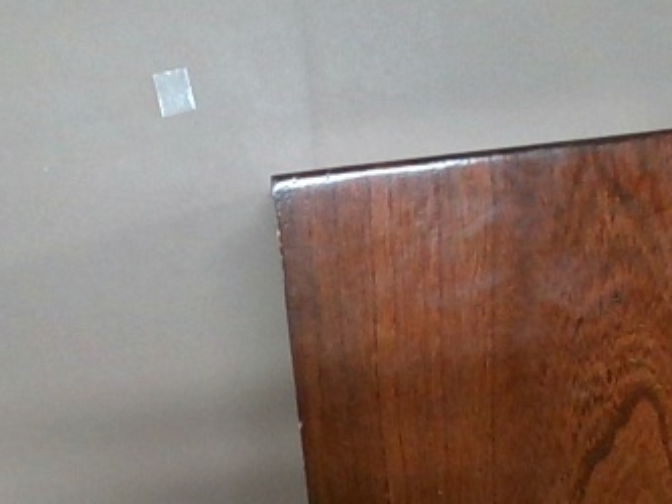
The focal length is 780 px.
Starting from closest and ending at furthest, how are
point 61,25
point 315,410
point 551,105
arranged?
1. point 315,410
2. point 61,25
3. point 551,105

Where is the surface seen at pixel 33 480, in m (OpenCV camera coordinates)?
(-0.223, 0.169, 0.545)

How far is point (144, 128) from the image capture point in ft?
1.78

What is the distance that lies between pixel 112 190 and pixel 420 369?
28.6 centimetres

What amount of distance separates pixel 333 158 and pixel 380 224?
21.4cm

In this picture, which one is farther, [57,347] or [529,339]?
[57,347]

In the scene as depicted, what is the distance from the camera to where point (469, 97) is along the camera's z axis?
1.844ft

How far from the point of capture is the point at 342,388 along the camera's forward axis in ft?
1.15

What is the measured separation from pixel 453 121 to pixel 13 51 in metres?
0.31

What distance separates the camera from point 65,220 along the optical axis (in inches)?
21.22

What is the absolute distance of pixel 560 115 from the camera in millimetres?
569

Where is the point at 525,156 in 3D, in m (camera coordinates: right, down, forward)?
(0.081, -0.041, 0.354)

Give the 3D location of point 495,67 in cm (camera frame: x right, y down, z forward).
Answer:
(10.7, -12.5, 56.3)

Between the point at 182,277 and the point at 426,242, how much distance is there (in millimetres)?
247

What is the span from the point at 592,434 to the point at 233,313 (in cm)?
27.1

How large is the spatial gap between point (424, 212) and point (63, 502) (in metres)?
0.37

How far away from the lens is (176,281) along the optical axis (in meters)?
0.55

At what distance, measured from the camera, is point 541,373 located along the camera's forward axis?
1.181ft

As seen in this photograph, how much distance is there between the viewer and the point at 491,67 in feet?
1.84

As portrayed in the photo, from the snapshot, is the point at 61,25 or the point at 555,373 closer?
the point at 555,373

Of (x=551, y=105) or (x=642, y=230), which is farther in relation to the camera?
(x=551, y=105)

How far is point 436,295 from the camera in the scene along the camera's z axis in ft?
1.16

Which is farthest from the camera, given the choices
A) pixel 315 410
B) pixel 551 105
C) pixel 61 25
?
pixel 551 105
